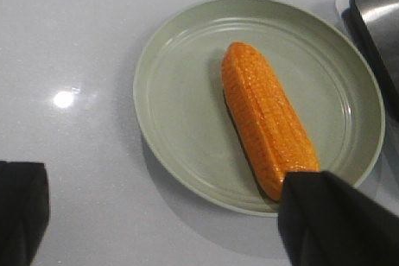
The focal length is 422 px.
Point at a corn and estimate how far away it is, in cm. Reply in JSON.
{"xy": [267, 116], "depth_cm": 30.6}
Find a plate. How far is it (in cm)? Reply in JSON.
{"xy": [178, 95], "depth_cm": 34.9}
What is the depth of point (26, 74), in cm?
36.0
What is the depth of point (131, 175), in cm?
32.3
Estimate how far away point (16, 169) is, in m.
0.102
